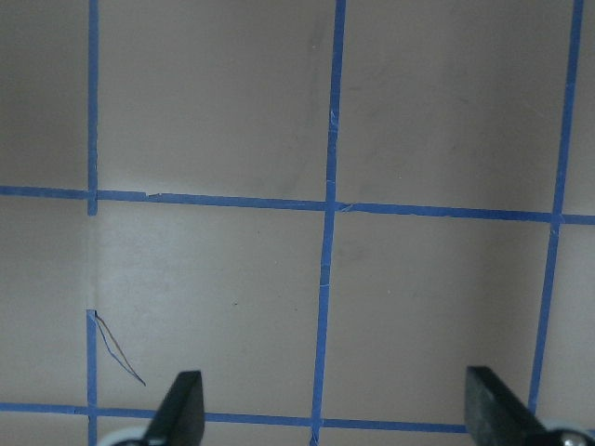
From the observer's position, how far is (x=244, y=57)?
0.431 m

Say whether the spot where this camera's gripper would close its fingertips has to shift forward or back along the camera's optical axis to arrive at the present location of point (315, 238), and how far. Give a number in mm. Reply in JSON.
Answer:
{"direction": "forward", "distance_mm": 293}

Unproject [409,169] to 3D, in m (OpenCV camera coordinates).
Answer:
(0.113, -0.055, 0.445)

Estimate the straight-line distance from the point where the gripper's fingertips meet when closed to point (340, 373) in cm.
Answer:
33.0

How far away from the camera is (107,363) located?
468 millimetres

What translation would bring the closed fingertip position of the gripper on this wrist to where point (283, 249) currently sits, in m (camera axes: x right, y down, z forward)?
(-0.029, -0.030, 0.294)

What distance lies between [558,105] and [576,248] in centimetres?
15.1

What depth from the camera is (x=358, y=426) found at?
18.80 inches

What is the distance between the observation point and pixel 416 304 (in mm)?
461

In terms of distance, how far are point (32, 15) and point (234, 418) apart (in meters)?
0.467

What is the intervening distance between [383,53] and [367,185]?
5.19 inches

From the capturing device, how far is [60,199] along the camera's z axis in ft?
1.465

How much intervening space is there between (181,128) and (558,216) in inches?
15.74

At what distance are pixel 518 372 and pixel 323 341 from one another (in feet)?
0.707

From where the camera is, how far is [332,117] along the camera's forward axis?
43.8 cm

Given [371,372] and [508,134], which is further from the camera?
[371,372]

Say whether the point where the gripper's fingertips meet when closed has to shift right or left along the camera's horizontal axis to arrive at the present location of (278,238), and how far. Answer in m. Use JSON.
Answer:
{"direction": "left", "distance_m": 0.034}

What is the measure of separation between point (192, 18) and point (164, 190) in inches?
6.81

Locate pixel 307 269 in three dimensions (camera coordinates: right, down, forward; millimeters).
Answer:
(8, 50, 457)

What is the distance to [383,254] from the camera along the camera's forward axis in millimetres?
455

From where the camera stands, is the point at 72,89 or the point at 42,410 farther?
the point at 42,410

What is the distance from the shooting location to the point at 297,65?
432 mm

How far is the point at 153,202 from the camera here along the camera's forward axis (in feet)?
1.468

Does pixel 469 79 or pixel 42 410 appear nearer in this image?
pixel 469 79

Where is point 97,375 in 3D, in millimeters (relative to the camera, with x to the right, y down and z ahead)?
(-220, 166, 469)
